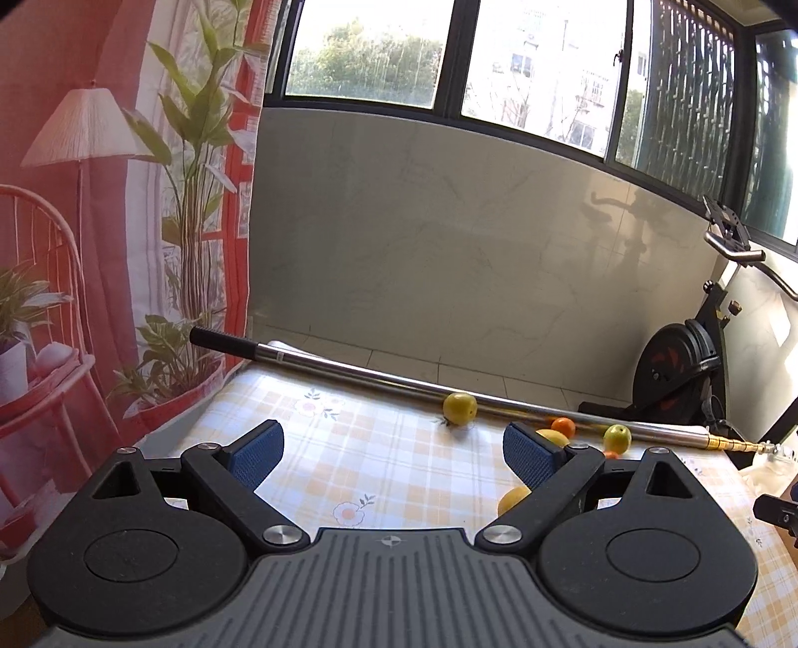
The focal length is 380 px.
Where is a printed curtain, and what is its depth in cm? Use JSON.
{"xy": [100, 200], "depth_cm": 45.8}
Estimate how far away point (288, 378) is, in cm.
55.2
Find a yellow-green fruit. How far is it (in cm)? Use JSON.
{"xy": [460, 409], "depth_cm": 51.0}
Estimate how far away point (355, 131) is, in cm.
127.3
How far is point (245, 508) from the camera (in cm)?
6.8
